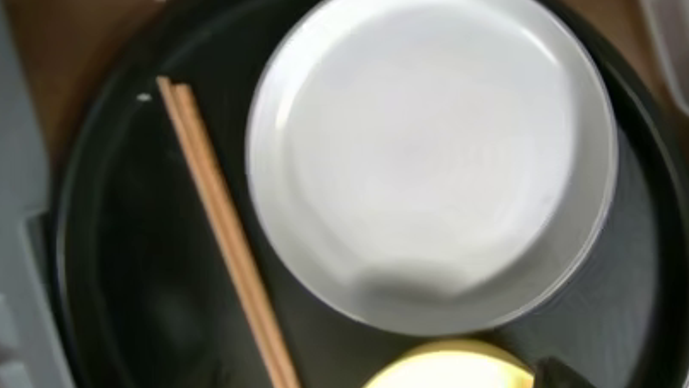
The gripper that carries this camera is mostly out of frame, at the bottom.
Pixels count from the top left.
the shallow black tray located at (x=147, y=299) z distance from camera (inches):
13.4
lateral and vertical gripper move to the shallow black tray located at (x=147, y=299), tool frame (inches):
5.7 to the left, then 5.4 down
